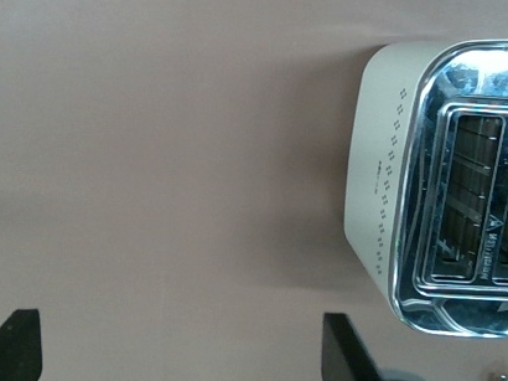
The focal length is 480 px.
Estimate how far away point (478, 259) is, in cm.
39.4
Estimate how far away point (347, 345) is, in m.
0.12
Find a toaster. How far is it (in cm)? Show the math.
Position in the image: (477, 134)
Edges: (447, 334), (493, 39)
Size in pixels = √((493 − 447)² + (334 − 39)²) = 299 px
Real size ≈ 24.7 cm
Depth = focal length × real size ÷ size in pixels = 480 × 24.7 ÷ 299 = 39.7 cm
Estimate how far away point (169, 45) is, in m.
0.53
